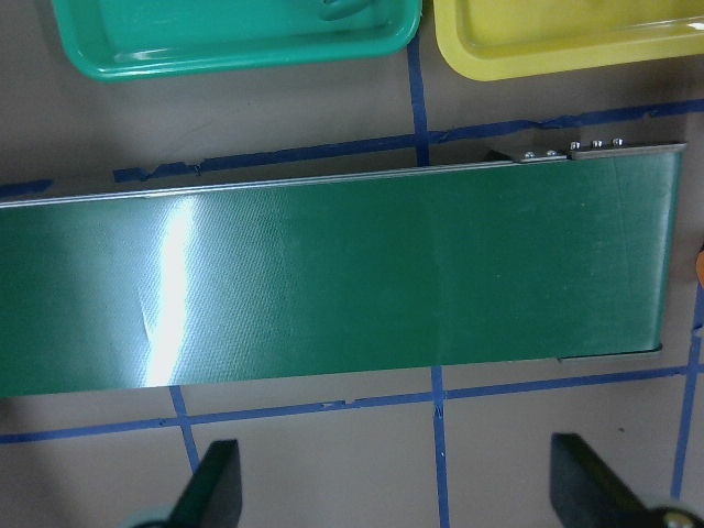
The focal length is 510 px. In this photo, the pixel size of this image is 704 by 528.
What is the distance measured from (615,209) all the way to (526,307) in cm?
9.0

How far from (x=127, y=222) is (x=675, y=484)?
57.3 centimetres

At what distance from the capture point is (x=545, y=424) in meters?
0.49

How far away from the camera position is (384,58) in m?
0.38

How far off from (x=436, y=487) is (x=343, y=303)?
10.42 inches

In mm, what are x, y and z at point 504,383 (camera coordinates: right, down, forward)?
(140, 111, 478)

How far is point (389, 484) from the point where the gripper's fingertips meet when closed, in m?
0.40

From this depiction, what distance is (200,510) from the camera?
11.0cm

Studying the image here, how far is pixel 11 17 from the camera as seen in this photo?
371 millimetres

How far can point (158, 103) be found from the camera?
392 millimetres

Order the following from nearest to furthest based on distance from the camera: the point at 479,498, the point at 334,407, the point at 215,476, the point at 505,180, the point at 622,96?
the point at 215,476, the point at 505,180, the point at 622,96, the point at 334,407, the point at 479,498

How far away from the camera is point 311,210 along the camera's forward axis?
34.8 centimetres

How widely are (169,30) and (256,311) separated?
21.5cm

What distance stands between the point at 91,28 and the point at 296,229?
0.678 feet

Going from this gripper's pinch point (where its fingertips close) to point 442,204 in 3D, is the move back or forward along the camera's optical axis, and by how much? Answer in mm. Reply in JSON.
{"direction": "forward", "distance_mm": 186}

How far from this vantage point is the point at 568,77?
0.39m

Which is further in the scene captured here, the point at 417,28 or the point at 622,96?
the point at 622,96

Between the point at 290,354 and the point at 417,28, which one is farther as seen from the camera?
the point at 290,354

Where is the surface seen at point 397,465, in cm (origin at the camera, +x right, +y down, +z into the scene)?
(4.3, 20.1, 51.0)

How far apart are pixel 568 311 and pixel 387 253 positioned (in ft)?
0.46

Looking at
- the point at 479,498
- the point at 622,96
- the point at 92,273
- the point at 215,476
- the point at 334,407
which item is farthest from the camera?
the point at 479,498

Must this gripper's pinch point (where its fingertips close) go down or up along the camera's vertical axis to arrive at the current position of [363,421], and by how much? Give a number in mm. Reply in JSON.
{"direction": "down", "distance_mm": 94}

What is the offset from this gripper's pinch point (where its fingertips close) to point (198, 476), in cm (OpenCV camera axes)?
(-4.9, -0.6, -3.7)

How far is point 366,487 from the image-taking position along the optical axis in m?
0.52

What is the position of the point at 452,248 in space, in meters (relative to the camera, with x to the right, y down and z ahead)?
(0.069, -0.011, 0.357)

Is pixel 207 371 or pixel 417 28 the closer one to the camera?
pixel 417 28

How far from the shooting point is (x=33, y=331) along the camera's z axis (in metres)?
0.38
